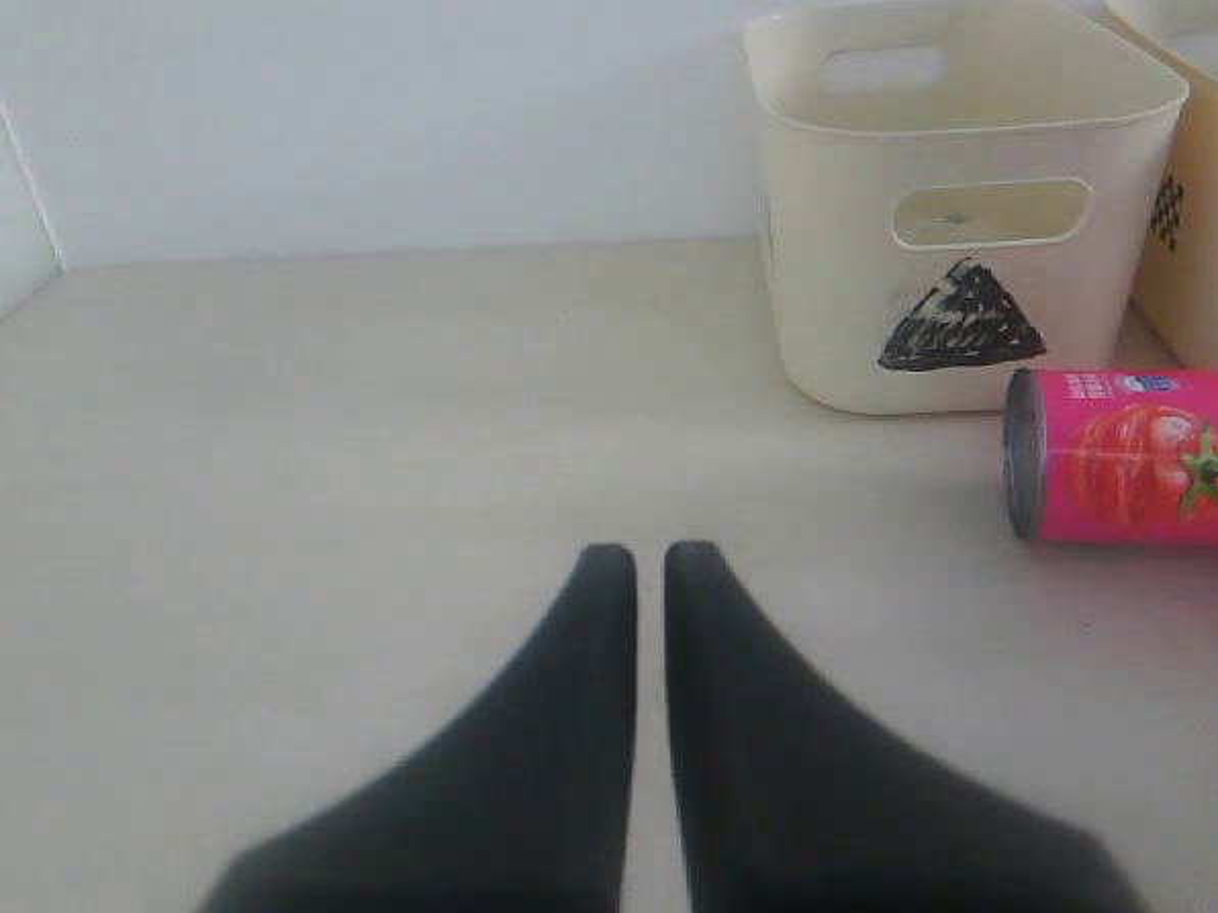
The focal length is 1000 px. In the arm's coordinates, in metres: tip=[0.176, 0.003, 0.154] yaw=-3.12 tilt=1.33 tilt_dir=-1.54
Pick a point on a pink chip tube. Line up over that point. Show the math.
Pink chip tube: pixel (1155, 456)
Spot straight below the gripper: below the picture
Error right in the picture ≈ 0.172 m
Error up in the picture ≈ 0.201 m
Picture right, in the arm's axes = (cos(yaw), sin(yaw)) = (cos(-3.12), sin(-3.12)) = (-1.000, -0.022)
Picture up, in the arm's axes = (-sin(yaw), cos(yaw)) = (0.022, -1.000)
Move = error right × picture right + error up × picture up = 0.172 × (-1.000, -0.022) + 0.201 × (0.022, -1.000) = (-0.168, -0.205) m
New position = tip + move = (0.176, 0.003) + (-0.168, -0.205) = (0.008, -0.202) m
Length of the move = √((-0.168)² + (-0.205)²) = 0.265 m
Lined up already (within 0.02 m)? 0.265 ≥ 0.02, so no
